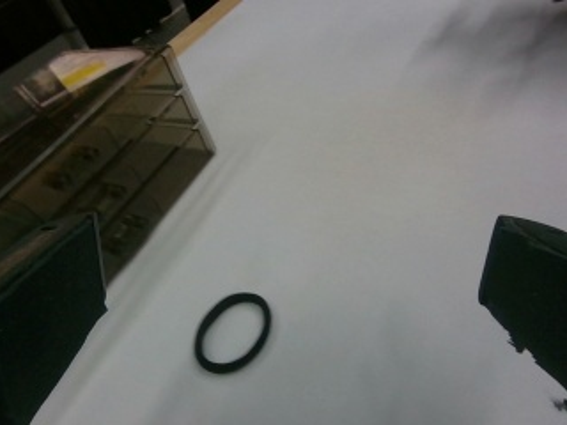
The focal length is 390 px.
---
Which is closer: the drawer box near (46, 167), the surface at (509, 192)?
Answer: drawer box near (46, 167)
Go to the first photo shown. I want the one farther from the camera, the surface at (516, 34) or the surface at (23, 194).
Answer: surface at (516, 34)
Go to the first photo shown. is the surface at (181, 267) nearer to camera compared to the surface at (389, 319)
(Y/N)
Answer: N
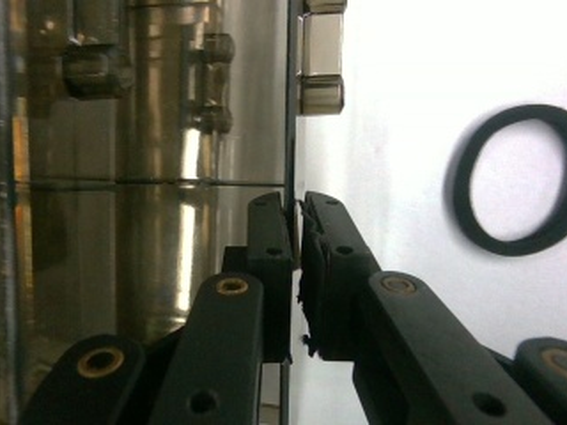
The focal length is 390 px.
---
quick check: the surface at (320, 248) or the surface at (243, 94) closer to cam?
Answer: surface at (320, 248)
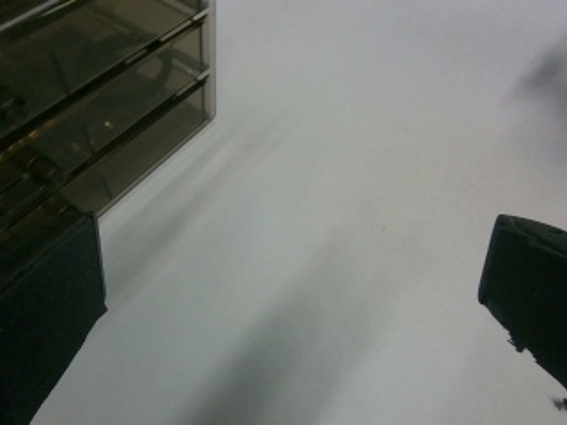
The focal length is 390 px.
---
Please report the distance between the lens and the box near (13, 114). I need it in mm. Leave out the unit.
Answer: 108
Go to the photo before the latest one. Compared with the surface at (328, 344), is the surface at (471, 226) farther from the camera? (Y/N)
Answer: Y
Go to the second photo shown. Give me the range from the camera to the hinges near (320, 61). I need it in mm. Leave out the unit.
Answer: 92
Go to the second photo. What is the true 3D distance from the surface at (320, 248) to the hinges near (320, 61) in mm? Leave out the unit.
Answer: 44
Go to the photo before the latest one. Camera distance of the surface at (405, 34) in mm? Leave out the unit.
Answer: 144
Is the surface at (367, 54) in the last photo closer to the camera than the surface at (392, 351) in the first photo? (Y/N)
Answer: N
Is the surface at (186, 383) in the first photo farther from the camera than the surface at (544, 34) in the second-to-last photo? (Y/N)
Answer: Y
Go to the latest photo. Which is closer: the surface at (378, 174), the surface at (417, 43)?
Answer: surface at (378, 174)
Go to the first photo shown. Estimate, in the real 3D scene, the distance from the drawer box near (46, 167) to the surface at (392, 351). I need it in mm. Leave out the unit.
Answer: 220
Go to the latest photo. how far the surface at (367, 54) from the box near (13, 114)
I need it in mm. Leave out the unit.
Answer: 247
